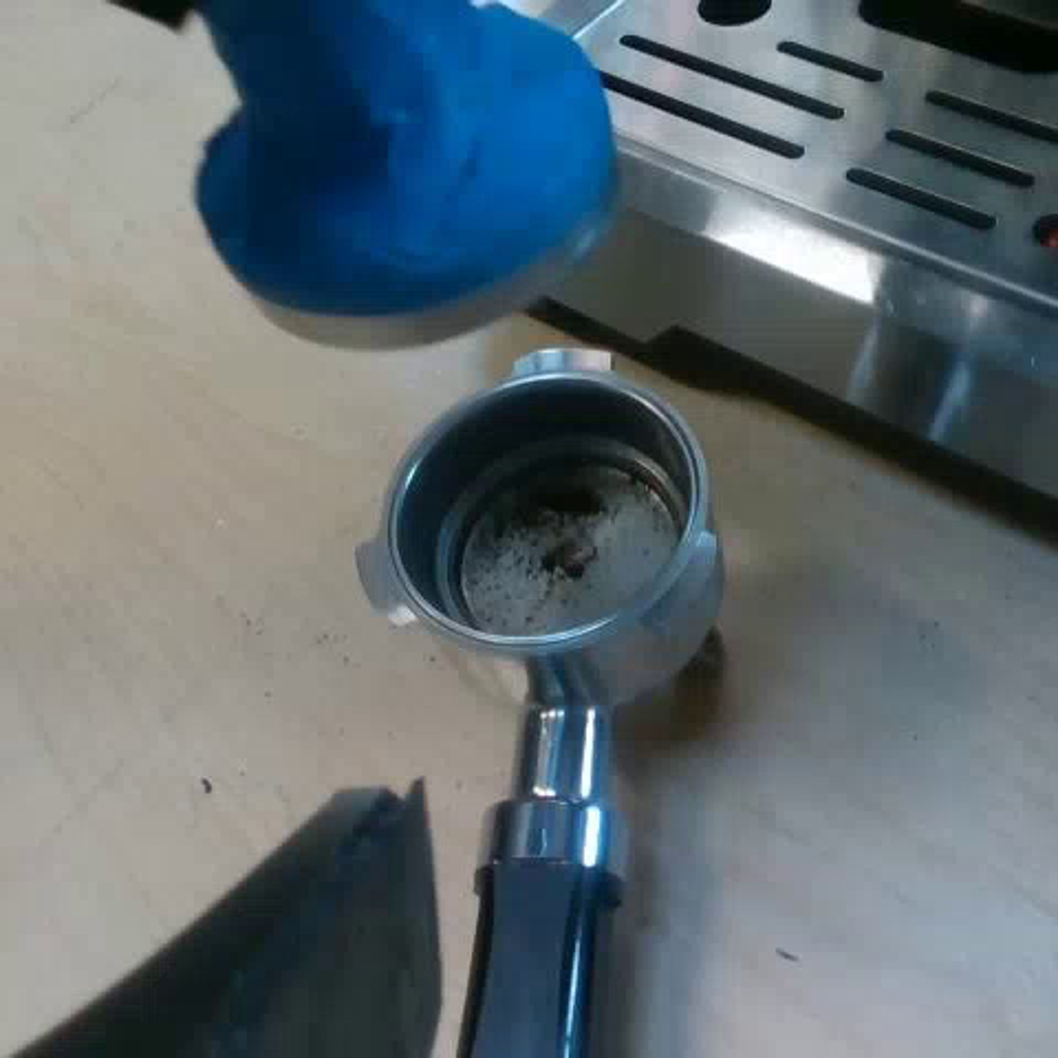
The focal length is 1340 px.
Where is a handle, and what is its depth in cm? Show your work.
Location: (545, 909)
Edge pixels: (474, 955), (601, 969)
Apparent span = sqrt((601 - 474)^2 + (969 - 955)^2) = 128 px
Physical span ≈ 2.1 cm
Depth = focal length * physical span / apparent span = 1340 * 2.1 / 128 = 22.0 cm
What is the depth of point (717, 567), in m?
0.242
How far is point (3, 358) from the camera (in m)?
0.382
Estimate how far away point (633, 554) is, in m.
0.253
